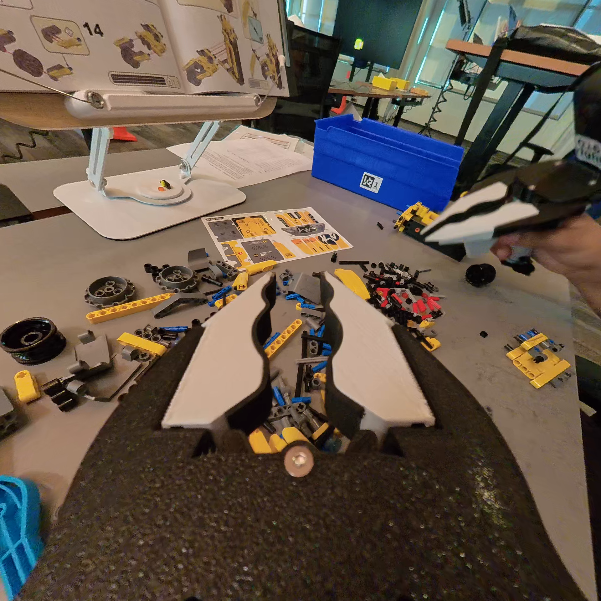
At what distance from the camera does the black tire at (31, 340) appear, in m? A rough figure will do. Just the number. 0.19
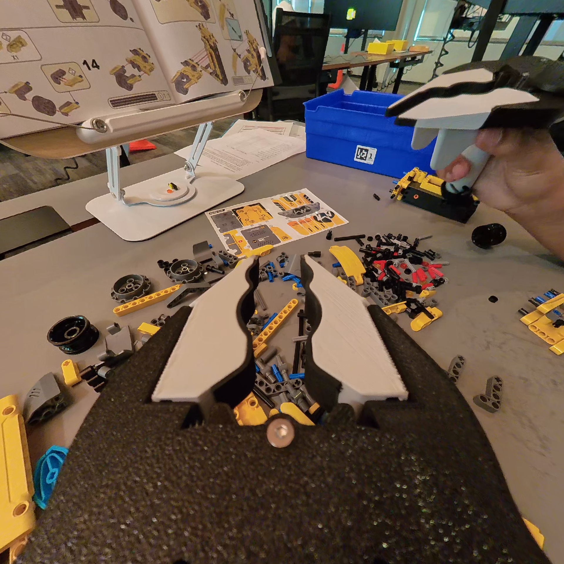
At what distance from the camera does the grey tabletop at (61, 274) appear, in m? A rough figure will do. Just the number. 0.28
